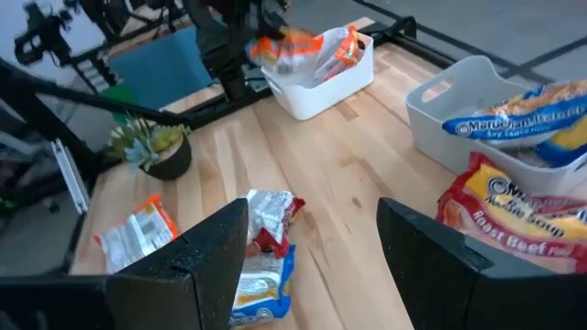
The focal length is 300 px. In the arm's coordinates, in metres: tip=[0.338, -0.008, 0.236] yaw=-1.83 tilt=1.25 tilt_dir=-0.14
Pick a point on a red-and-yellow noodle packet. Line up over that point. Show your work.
Red-and-yellow noodle packet: at (528, 225)
Spot straight below the gripper: below the picture
Error right in the picture ≈ 0.140 m
Error up in the picture ≈ 0.085 m
Picture right, in the arm's axes = (cos(yaw), sin(yaw)) = (cos(-1.83), sin(-1.83)) = (-0.256, -0.967)
Picture up, in the arm's axes = (-sin(yaw), cos(yaw)) = (0.967, -0.256)
Move = error right · picture right + error up · picture up = 0.140 · (-0.256, -0.967) + 0.085 · (0.967, -0.256) = (0.046, -0.157) m
Target = tip + move = (0.338, -0.008) + (0.046, -0.157) = (0.384, -0.165) m
Length of the move = √(0.046² + (-0.157)²) = 0.164 m
Lined up to begin with (within 0.02 m)? 0.164 ≥ 0.02, so no
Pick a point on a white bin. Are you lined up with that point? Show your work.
White bin: at (480, 88)
Spot straight below the gripper: below the picture
Error right in the picture ≈ 0.213 m
Error up in the picture ≈ 0.330 m
Picture right, in the arm's axes = (cos(yaw), sin(yaw)) = (cos(-1.83), sin(-1.83)) = (-0.256, -0.967)
Picture up, in the arm's axes = (-sin(yaw), cos(yaw)) = (0.967, -0.256)
Move = error right · picture right + error up · picture up = 0.213 · (-0.256, -0.967) + 0.330 · (0.967, -0.256) = (0.265, -0.290) m
Target = tip + move = (0.338, -0.008) + (0.265, -0.290) = (0.603, -0.298) m
Length of the move = √(0.265² + (-0.290)²) = 0.393 m
Lined up (within 0.02 m)? 0.393 ≥ 0.02, so no
